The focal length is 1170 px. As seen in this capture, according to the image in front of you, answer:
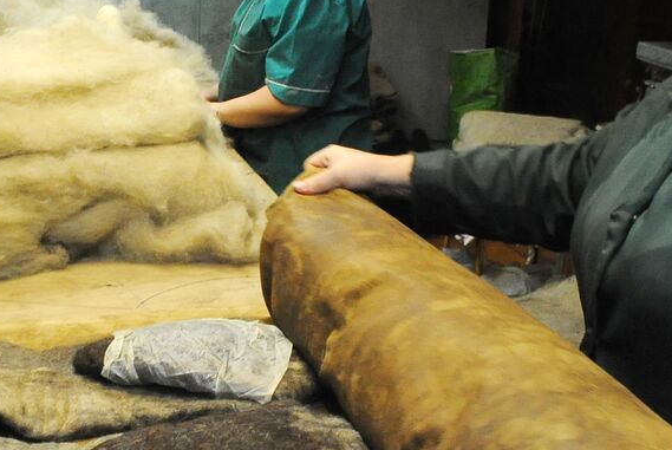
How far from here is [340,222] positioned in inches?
67.5

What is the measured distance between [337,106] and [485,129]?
1707mm

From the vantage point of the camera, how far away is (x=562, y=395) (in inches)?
46.0

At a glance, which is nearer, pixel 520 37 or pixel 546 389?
pixel 546 389

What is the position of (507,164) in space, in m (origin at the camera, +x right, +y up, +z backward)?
(0.26, 0.09, -1.82)

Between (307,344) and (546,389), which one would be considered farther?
(307,344)

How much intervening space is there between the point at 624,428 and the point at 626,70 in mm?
6380

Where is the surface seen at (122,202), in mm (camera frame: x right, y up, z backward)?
(-462, 48, -2518)

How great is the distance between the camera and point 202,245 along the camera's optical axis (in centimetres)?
257

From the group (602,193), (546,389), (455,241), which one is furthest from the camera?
(455,241)

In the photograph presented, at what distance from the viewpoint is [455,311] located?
4.56ft

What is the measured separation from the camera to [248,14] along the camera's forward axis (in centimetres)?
312

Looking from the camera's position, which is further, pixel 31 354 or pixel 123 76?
pixel 123 76

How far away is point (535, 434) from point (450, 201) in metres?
0.77

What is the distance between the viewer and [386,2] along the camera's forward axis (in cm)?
654

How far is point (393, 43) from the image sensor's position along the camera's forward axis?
6631 millimetres

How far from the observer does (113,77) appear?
253 cm

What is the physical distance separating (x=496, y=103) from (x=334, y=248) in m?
4.86

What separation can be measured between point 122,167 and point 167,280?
0.85 ft

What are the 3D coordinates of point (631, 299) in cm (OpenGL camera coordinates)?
(34, -9, -138)

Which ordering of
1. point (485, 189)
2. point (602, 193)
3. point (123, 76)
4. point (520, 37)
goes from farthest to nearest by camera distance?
1. point (520, 37)
2. point (123, 76)
3. point (485, 189)
4. point (602, 193)

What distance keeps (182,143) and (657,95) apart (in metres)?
1.21

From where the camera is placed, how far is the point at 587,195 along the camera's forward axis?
161 centimetres
